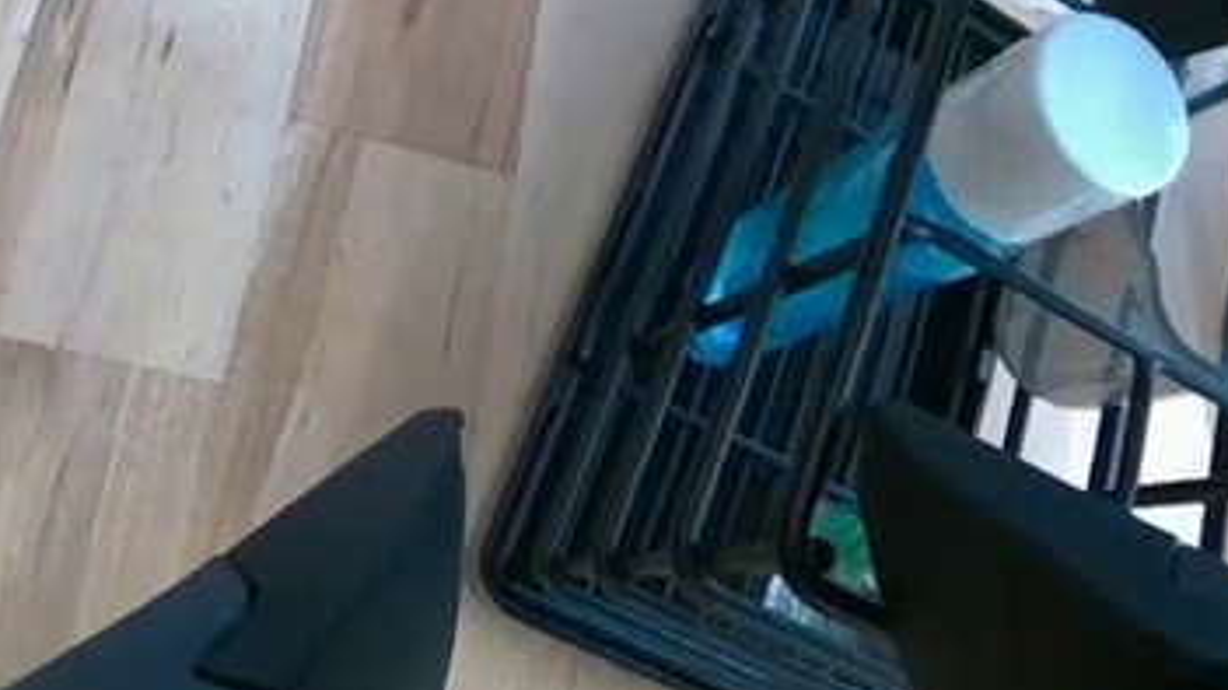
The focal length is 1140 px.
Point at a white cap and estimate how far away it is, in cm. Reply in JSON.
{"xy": [1058, 131], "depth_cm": 12.4}
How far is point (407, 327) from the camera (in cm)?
19.9
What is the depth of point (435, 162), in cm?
21.0
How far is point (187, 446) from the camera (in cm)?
17.9
